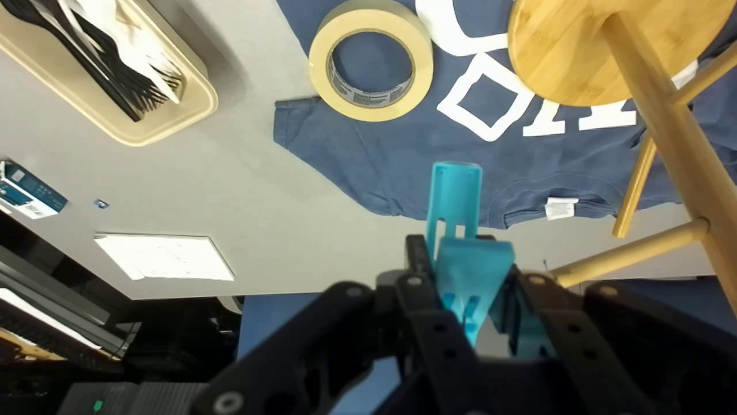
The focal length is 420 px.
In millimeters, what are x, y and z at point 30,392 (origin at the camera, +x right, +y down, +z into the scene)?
(-935, 508, 1167)

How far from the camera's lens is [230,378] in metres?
0.088

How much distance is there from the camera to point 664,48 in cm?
34.7

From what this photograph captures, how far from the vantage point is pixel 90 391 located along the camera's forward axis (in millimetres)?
2266

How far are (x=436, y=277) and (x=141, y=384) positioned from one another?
2548mm

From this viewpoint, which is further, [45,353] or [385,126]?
[45,353]

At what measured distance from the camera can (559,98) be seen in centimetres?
39.8

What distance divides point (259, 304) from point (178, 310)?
55.16 inches

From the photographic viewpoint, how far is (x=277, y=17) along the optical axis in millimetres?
388

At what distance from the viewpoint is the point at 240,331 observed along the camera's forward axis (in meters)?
1.023

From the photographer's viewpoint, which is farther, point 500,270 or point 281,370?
point 500,270

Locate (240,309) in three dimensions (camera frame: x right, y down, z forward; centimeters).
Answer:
(-32.9, 25.8, 107.7)

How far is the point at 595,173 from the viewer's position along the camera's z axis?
0.475 m

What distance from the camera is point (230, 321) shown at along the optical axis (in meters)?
2.349

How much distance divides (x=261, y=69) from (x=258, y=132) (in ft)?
0.297

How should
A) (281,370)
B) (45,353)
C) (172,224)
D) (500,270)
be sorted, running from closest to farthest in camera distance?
(281,370)
(500,270)
(172,224)
(45,353)

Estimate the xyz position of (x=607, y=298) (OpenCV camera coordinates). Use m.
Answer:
(0.065, 0.024, 0.115)

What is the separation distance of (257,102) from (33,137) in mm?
327

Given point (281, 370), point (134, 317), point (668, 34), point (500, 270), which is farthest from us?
point (134, 317)

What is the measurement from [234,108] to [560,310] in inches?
17.61

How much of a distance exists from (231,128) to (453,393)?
48.2 centimetres

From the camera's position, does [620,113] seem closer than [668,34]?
No

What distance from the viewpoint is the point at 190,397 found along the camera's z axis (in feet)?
6.709
